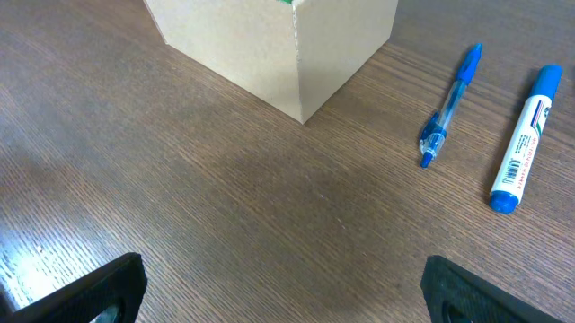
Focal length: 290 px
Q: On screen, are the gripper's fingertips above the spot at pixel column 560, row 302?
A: yes
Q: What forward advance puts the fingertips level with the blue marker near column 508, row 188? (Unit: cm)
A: 8.4 cm
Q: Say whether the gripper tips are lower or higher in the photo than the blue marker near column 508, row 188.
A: lower
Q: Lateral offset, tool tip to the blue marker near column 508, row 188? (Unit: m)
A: 0.137 m to the right
